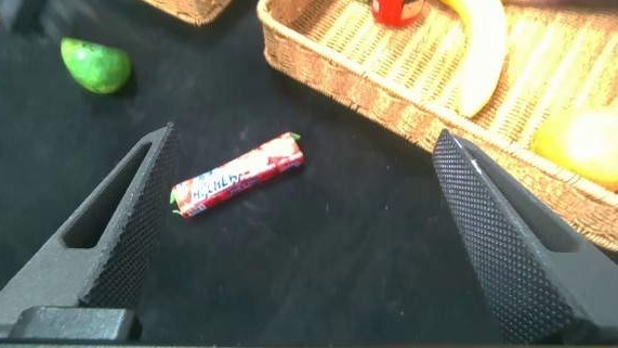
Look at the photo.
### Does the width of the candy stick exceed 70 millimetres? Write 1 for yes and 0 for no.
0

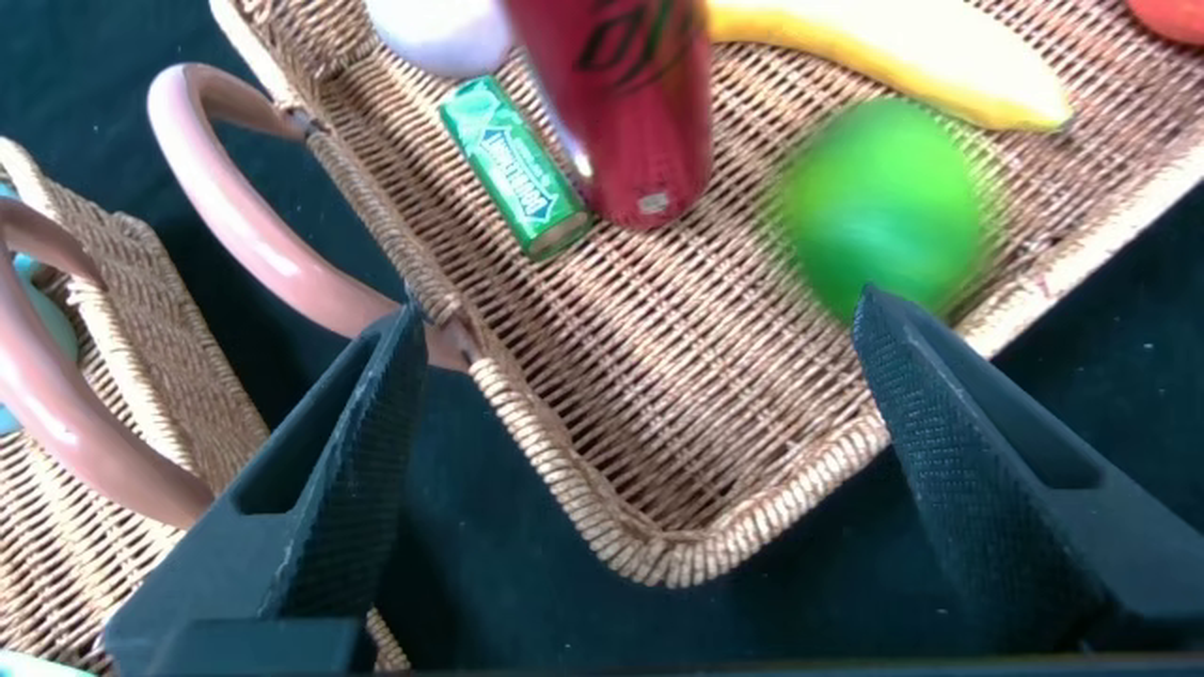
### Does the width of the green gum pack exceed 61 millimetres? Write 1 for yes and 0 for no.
0

